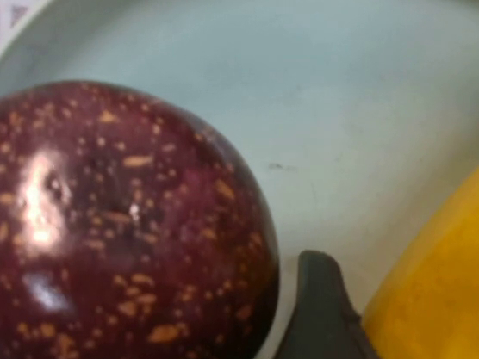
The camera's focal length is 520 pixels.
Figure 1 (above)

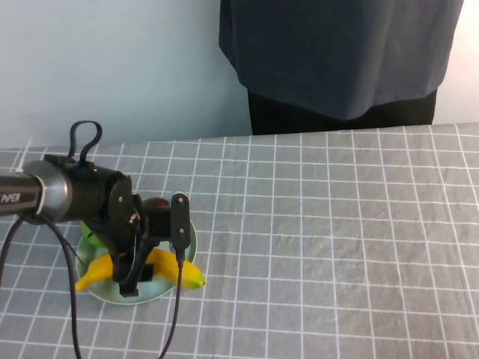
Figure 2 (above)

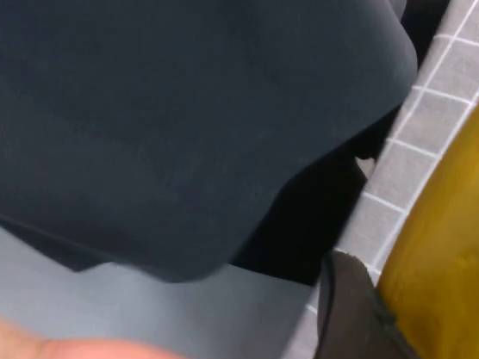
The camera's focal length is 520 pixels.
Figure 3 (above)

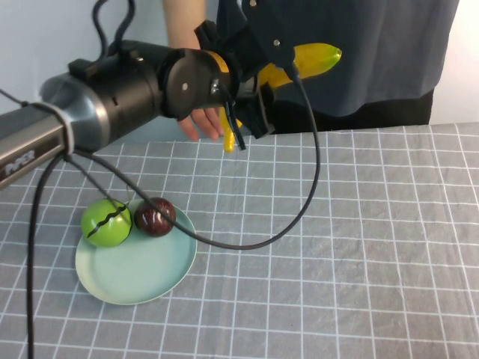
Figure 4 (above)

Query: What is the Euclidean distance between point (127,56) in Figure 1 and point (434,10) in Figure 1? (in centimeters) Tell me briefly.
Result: Around 7.9 centimetres, point to point.
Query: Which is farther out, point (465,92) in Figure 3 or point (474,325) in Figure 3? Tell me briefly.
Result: I'd go with point (465,92) in Figure 3.
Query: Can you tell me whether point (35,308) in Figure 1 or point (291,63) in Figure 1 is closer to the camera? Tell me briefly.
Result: Looks like point (35,308) in Figure 1.
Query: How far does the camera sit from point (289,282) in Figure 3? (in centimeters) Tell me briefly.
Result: About 47.2 centimetres.
